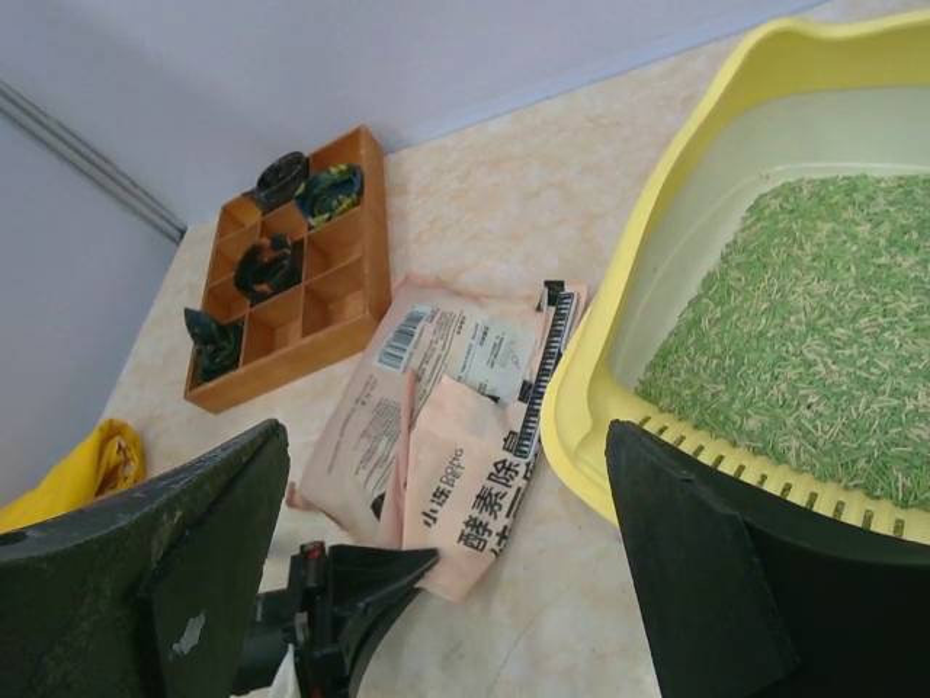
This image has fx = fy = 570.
Q1. Robot, is the litter box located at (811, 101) under 9 inches from your finger tips? True or false?
A1. False.

